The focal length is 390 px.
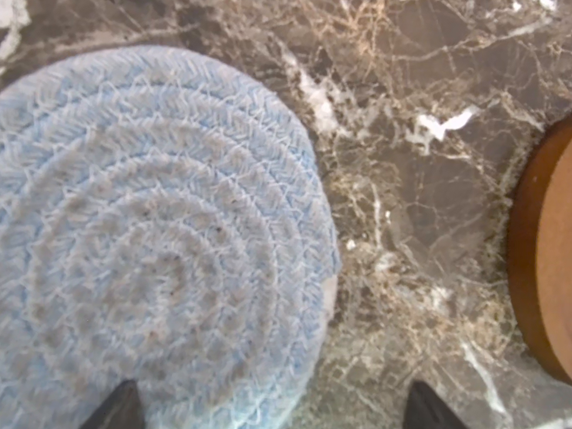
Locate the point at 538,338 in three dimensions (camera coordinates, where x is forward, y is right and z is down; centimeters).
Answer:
(15.2, 9.1, 4.2)

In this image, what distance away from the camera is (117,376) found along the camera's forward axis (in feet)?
0.320

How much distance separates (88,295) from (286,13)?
0.090 meters

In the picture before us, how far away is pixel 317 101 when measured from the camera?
119 millimetres

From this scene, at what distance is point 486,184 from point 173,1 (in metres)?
0.121

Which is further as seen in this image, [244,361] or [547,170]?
[547,170]

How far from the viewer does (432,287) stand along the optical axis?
140 mm

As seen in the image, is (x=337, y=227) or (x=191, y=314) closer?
(x=191, y=314)

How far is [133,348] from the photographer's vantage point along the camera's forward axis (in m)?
0.098

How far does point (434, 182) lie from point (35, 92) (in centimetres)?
12.1

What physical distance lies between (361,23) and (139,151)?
7.9 centimetres

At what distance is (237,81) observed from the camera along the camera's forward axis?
10.5 cm

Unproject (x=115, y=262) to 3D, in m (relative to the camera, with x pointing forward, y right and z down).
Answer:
(0.095, -0.041, 0.011)

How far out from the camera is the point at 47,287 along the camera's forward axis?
9.0cm

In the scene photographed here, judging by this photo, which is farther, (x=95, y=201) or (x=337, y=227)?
(x=337, y=227)

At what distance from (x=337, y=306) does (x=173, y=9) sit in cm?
9.4

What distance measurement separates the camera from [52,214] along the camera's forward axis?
88 mm

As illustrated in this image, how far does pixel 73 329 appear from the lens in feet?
0.305

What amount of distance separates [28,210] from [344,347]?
0.312 ft

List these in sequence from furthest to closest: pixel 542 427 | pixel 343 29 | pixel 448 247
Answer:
1. pixel 542 427
2. pixel 448 247
3. pixel 343 29

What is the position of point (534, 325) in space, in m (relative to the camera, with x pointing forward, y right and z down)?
(0.150, 0.089, 0.037)

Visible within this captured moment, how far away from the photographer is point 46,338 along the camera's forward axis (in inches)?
3.59

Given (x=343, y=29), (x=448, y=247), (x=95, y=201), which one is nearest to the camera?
(x=95, y=201)
